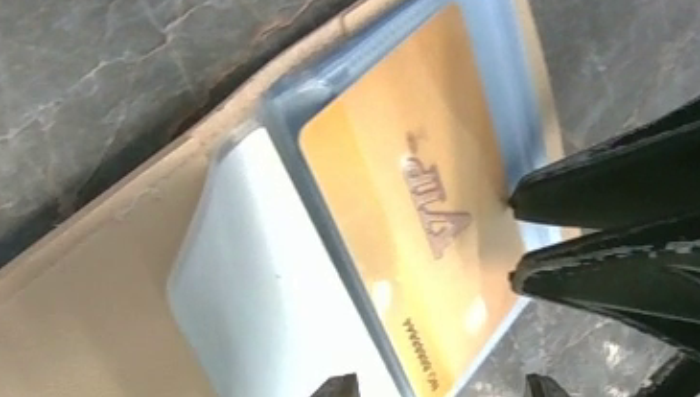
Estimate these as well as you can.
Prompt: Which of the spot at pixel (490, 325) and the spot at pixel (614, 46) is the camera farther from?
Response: spot at pixel (614, 46)

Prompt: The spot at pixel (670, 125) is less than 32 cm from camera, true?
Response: Yes

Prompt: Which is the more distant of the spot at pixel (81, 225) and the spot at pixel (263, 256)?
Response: spot at pixel (263, 256)

